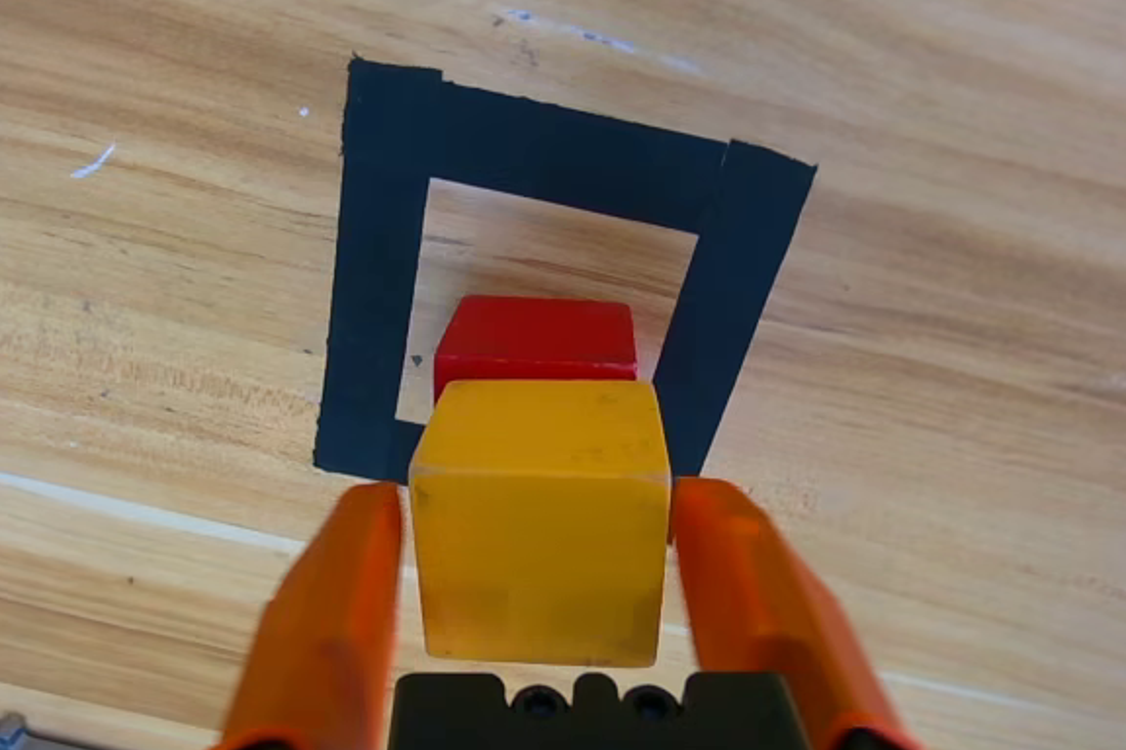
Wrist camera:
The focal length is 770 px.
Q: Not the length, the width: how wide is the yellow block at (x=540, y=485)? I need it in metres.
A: 0.040 meters
